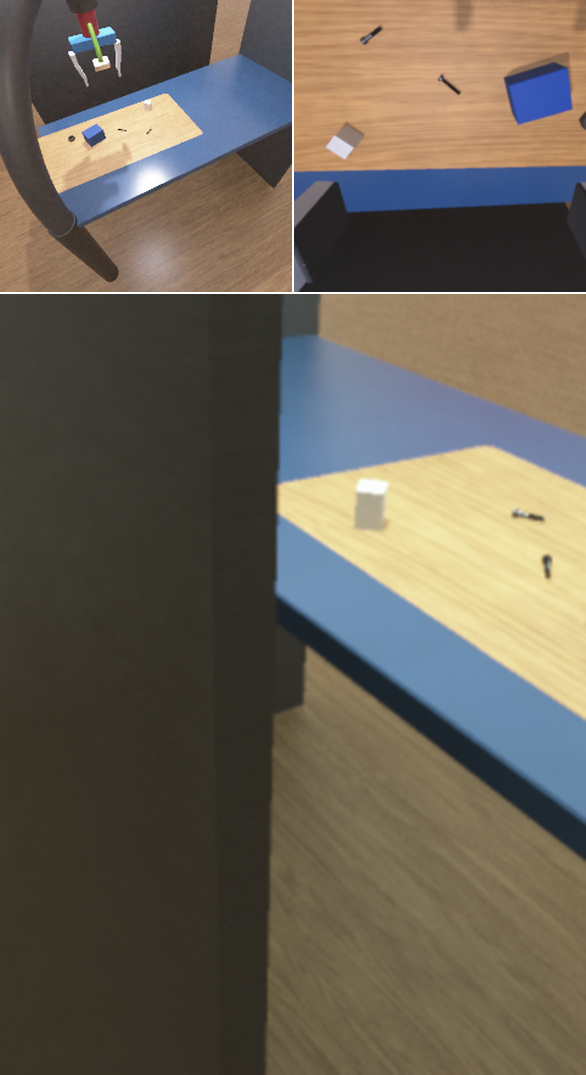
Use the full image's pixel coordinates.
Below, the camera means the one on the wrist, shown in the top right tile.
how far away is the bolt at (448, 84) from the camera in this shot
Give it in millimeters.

340

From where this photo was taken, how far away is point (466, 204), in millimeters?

444

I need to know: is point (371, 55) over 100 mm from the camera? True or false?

True

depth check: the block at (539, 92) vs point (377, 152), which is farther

point (377, 152)

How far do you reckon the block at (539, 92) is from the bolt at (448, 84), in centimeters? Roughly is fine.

13

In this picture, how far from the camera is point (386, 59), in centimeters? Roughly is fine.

34

